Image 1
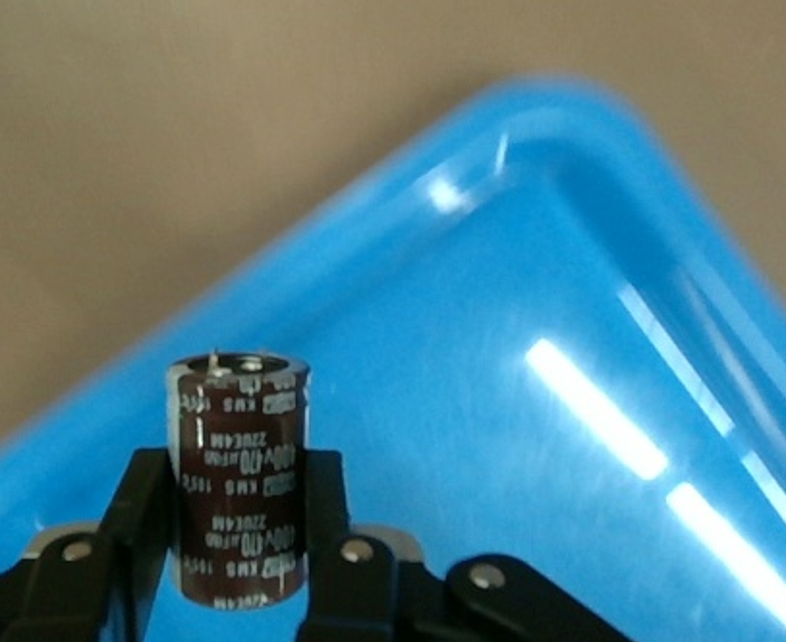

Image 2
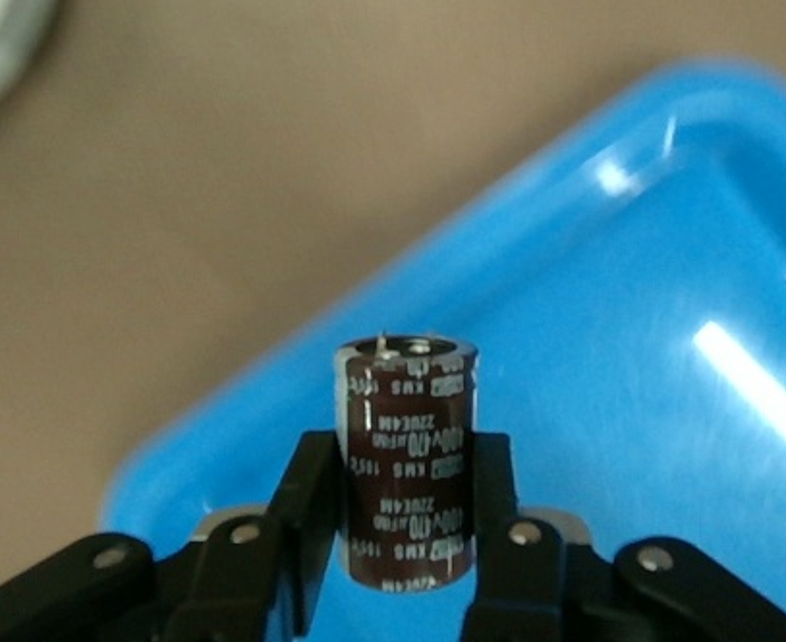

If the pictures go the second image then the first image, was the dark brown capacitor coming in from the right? yes
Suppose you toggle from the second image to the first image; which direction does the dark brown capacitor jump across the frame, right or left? left
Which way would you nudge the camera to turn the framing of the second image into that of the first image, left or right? right
